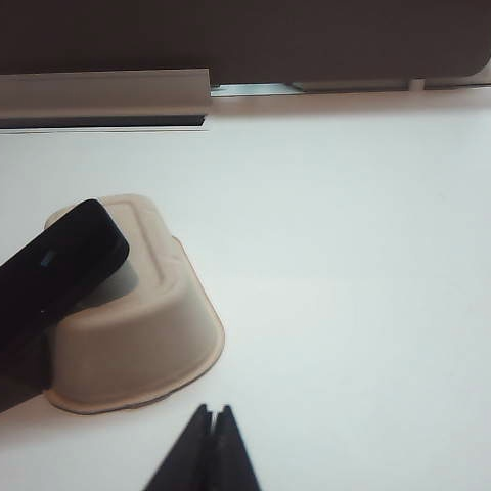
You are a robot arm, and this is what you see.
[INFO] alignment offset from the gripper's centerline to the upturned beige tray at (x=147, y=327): 0.057 metres left; 0.097 metres down
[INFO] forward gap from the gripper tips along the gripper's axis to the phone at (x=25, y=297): 0.151 metres
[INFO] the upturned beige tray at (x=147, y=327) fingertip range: 0.177 metres
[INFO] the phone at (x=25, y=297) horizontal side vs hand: Left
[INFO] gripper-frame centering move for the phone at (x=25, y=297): 0.131 metres left; 0.087 metres down
